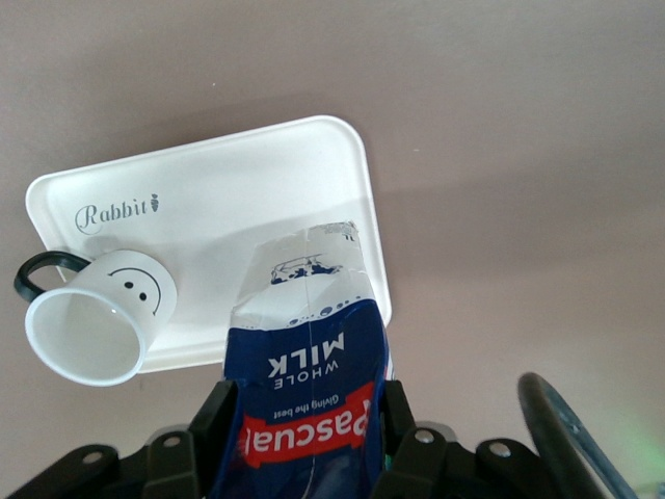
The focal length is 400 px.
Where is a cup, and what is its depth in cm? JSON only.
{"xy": [94, 326], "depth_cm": 35.3}
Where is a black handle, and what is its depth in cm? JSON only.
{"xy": [26, 288], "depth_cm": 31.3}
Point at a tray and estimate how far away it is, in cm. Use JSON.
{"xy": [194, 205], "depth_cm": 35.4}
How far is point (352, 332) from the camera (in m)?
0.15
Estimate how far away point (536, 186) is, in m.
0.35
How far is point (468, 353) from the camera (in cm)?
42.5
